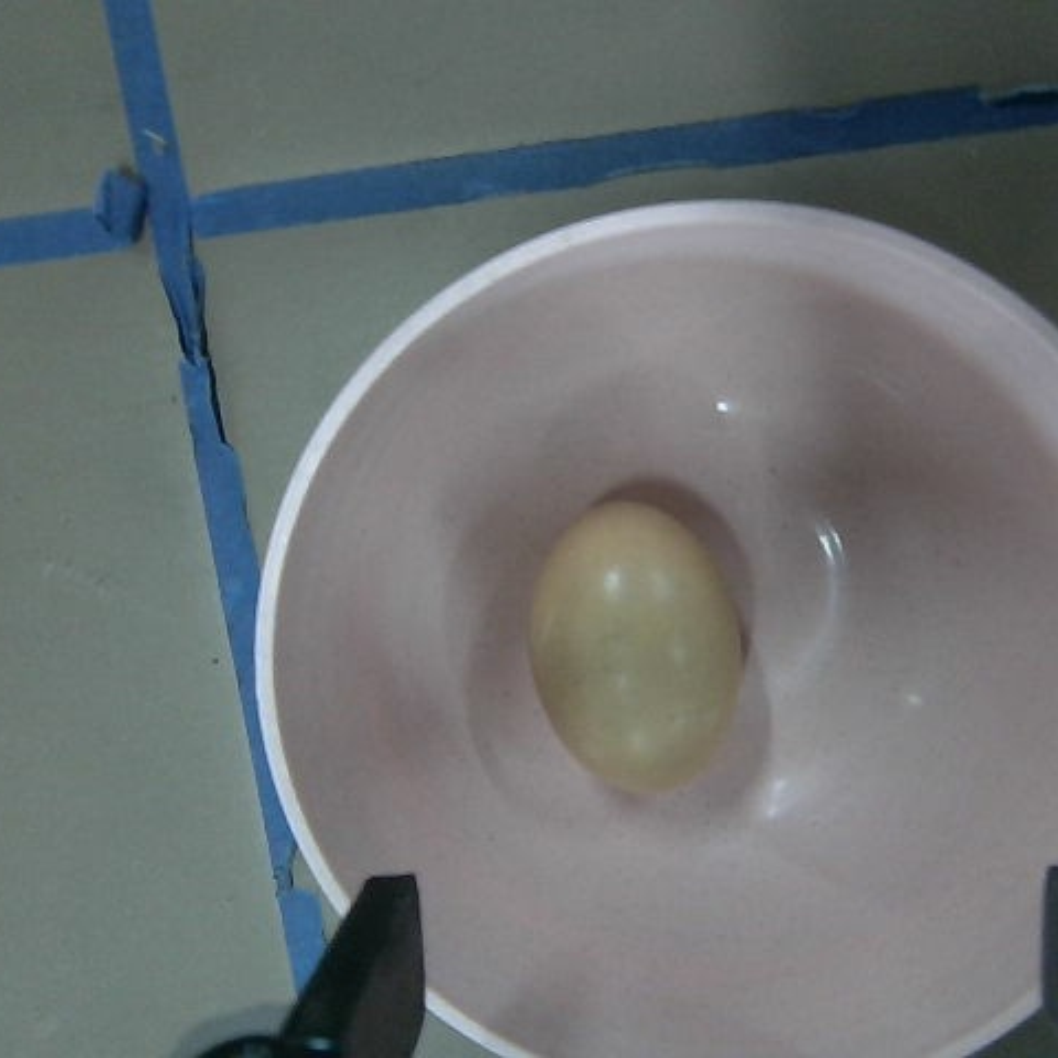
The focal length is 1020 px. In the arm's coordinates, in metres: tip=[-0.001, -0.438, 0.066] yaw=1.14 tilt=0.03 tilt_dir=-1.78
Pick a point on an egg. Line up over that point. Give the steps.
Egg: pixel (635, 633)
Spot straight below the gripper: (712, 757)
Error right in the image ≈ -0.015 m
Error up in the image ≈ 0.034 m
Image right, in the arm's axes = (cos(yaw), sin(yaw)) = (cos(1.14), sin(1.14)) = (0.418, 0.909)
Image up, in the arm's axes = (-sin(yaw), cos(yaw)) = (-0.909, 0.418)
Move = error right × image right + error up × image up = -0.015 × (0.418, 0.909) + 0.034 × (-0.909, 0.418) = (-0.037, 0.001) m
Goal = tip + move = (-0.001, -0.438) + (-0.037, 0.001) = (-0.038, -0.437) m
Length of the move = √((-0.037)² + 0.001²) = 0.037 m
Lined up before the move (within 0.02 m)? 0.037 ≥ 0.02, so no
